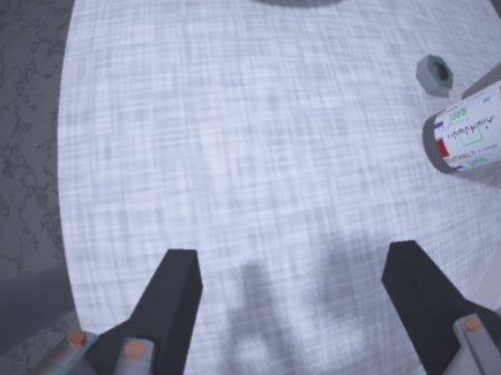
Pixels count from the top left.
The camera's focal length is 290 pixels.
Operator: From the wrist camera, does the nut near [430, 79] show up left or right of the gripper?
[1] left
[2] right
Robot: 2
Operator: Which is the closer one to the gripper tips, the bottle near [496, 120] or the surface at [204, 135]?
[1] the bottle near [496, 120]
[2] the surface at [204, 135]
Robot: 2
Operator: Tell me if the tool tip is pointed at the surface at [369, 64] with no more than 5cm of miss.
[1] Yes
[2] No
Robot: 2
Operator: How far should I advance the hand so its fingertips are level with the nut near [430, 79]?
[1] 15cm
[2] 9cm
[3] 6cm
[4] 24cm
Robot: 1
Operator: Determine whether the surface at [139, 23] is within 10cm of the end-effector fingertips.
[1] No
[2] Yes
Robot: 1
